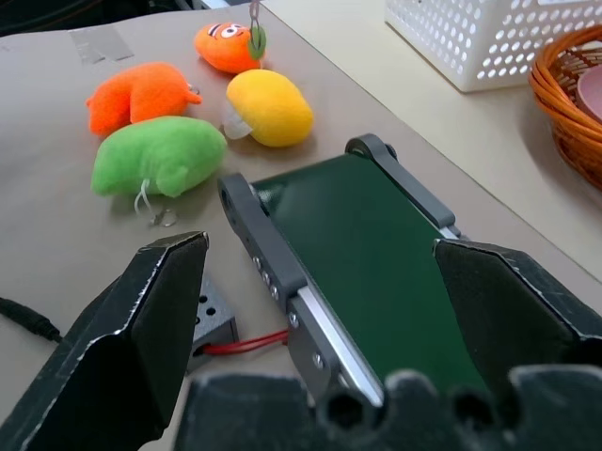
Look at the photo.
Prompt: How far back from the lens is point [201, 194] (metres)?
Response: Point [201, 194] sits about 0.313 m away.

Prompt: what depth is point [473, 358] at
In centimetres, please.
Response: That's 8.4 cm.

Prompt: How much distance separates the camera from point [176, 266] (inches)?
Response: It's about 2.9 in away.

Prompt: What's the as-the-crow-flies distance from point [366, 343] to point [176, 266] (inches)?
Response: roughly 4.6 in

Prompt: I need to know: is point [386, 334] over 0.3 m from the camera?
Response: No.

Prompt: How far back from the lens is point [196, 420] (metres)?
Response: It's 0.043 m away.

